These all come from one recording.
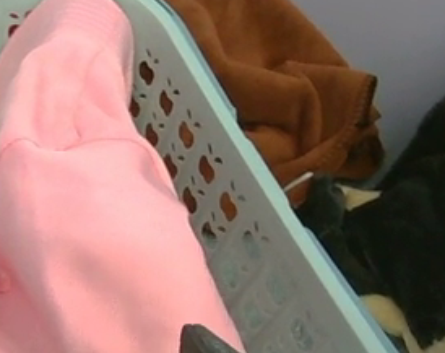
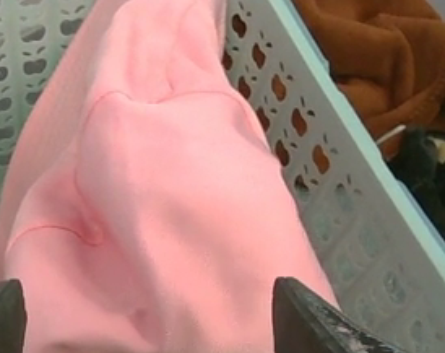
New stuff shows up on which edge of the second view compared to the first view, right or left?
Left

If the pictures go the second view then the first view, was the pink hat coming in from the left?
No

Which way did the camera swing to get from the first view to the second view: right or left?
Left

